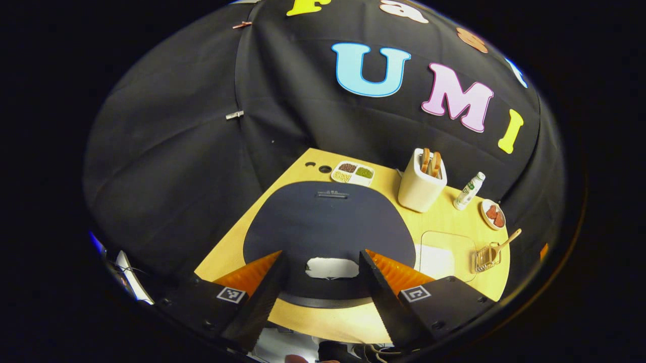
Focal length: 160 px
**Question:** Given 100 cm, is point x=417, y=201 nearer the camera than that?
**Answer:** Yes

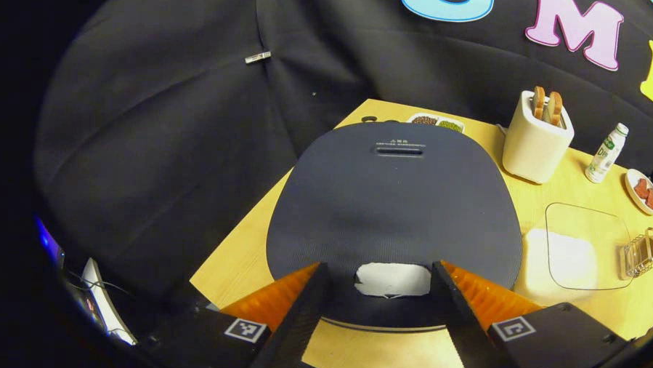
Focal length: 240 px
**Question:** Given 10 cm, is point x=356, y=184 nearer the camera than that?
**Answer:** No

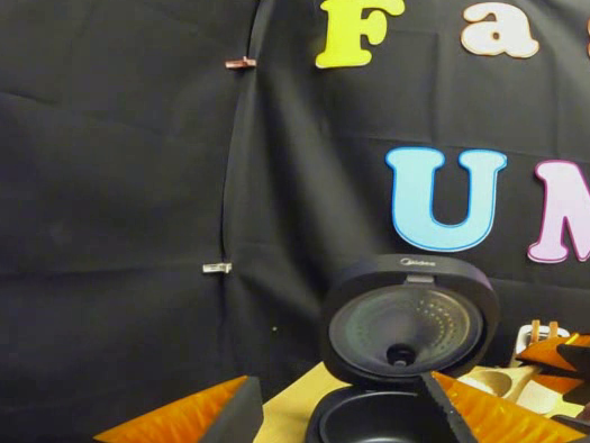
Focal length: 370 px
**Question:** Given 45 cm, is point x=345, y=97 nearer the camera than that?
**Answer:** No

